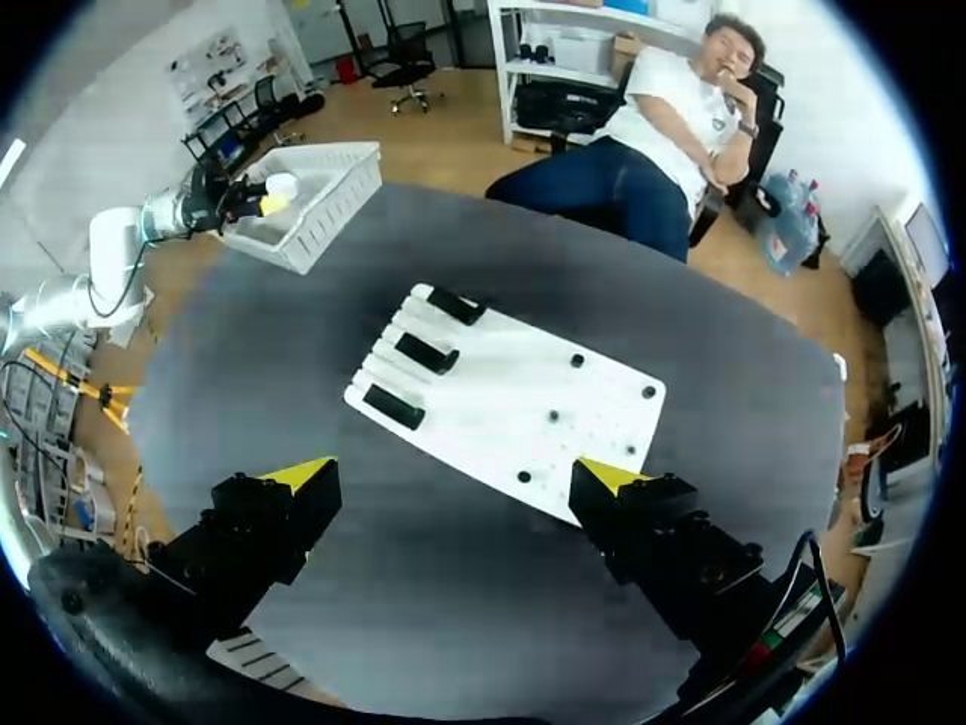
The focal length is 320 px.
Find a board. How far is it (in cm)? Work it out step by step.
Location: (513, 402)
Endpoints: (472, 476), (538, 328)
Size in the image = sqrt((538 - 472)^2 + (476 - 328)^2) = 162 px
Actual size: about 15.9 cm
Depth = focal length * actual size / size in the image = 320 * 15.9 / 162 = 31.4 cm
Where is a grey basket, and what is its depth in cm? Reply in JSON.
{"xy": [325, 189], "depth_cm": 37.4}
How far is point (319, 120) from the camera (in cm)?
247.4
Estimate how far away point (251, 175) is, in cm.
48.9
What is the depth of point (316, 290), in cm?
39.8
